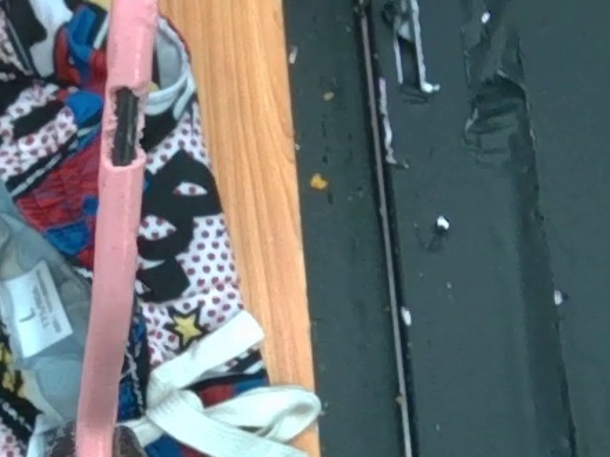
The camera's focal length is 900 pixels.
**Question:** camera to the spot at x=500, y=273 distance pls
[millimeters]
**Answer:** 404

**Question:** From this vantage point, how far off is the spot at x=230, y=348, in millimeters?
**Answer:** 366

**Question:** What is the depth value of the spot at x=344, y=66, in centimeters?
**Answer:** 43.7

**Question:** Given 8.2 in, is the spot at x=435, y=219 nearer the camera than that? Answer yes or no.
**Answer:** No.

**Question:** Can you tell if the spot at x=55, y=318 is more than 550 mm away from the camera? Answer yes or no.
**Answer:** No.

